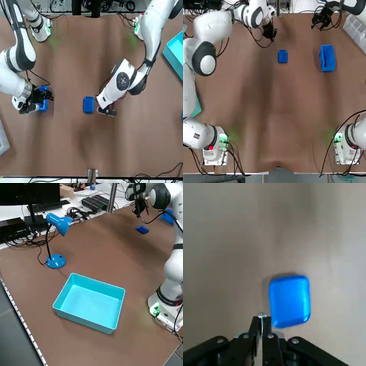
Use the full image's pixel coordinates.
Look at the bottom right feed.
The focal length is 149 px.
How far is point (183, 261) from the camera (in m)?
0.25
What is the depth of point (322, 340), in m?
0.34
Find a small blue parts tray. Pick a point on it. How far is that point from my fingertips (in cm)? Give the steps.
Where the fingertips would meet: at (262, 324), depth ≈ 15.6 cm
Small blue parts tray: at (289, 300), depth ≈ 28.8 cm
Forward = object depth - fingertip depth = 28.8 - 15.6 = 13.2 cm
Right of the fingertips ≈ 4.6 cm
Down from the fingertips ≈ -0.4 cm
Straight-line distance = √(forward² + right² + down²) = √(13.2² + 4.6² + (-0.4)²) = 14.0 cm
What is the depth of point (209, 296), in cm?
26.6
